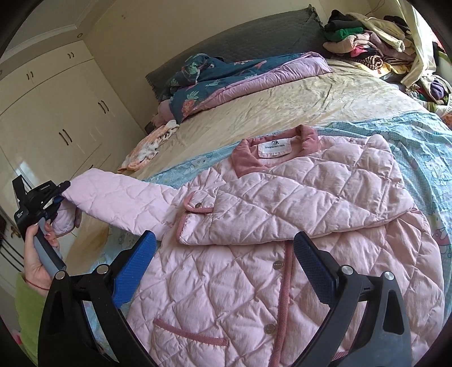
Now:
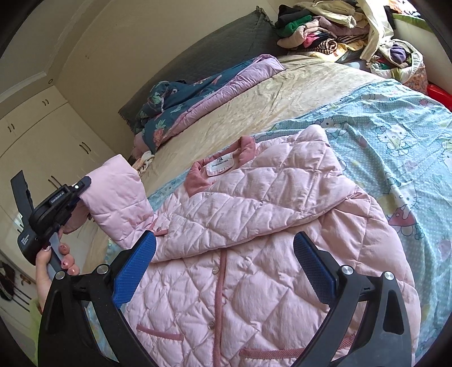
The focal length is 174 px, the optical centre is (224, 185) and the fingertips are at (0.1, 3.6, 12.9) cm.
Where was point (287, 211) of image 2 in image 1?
[364, 212]
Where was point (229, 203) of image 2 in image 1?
[300, 192]
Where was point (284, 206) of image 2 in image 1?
[360, 206]
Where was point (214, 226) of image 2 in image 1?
[284, 214]
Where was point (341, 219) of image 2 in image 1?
[405, 228]
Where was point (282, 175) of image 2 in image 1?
[357, 174]
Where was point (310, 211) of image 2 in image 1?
[383, 216]
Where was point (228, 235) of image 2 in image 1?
[304, 227]
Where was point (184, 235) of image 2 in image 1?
[241, 218]
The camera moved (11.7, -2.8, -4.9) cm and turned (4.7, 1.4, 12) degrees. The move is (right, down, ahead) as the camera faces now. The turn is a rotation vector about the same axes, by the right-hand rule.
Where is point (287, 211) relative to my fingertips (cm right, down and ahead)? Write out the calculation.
Same point in image 1: (364, 212)
Lens distortion: too large to triangulate
Depth ≈ 24.7 cm
Right of the camera ≈ 9.4 cm
Down from the camera ≈ 4.0 cm
From the fingertips = (right, down, depth) - fingertips = (9.4, 4.0, 24.7) - (0.1, 3.6, 12.9) = (9.3, 0.4, 11.8) cm
Between the fingers? no
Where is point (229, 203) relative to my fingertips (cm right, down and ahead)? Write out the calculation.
Same point in image 1: (300, 192)
Lens distortion: too large to triangulate
Depth ≈ 32.6 cm
Right of the camera = (x - centre x) · depth / focal length = (229 - 224) · 32.6 / 174 = 0.9 cm
Down from the camera = (y - centre y) · depth / focal length = (203 - 185) · 32.6 / 174 = 3.4 cm
From the fingertips = (right, down, depth) - fingertips = (0.9, 3.4, 32.6) - (0.1, 3.6, 12.9) = (0.8, -0.2, 19.7) cm
Between the fingers? no
